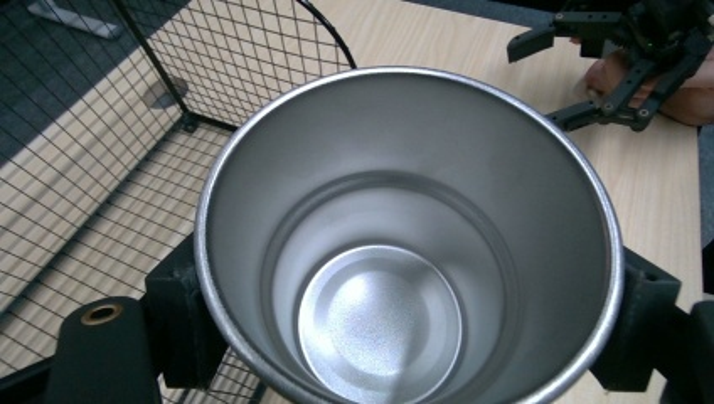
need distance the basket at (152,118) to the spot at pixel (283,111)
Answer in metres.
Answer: 0.365 m
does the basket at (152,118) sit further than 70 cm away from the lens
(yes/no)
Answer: No
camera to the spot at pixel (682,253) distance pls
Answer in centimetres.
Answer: 28.1 cm
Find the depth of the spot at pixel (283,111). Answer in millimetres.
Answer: 74 mm
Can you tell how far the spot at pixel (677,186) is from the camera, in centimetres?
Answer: 31.0 cm
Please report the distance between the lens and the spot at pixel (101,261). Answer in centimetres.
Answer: 29.8 cm
